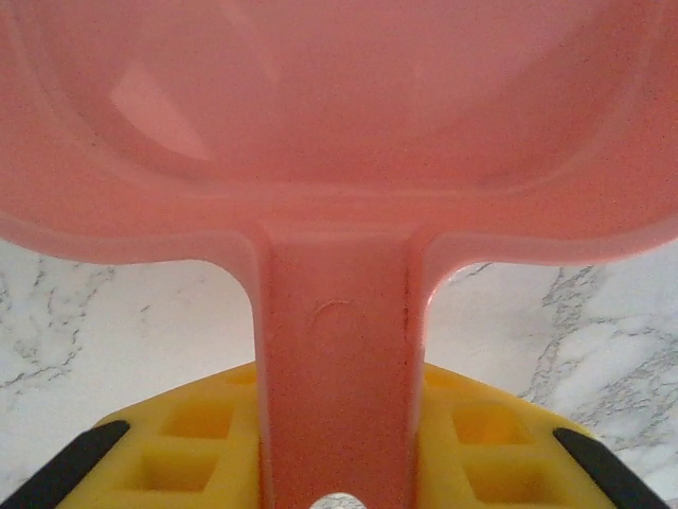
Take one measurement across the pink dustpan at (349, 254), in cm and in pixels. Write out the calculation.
Physical size ≈ 8.1 cm
Endpoints: (53, 254), (627, 254)
Size in the image = 627 - 53 = 574 px
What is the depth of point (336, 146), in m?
0.09
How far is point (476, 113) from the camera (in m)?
0.09
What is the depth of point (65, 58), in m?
0.08
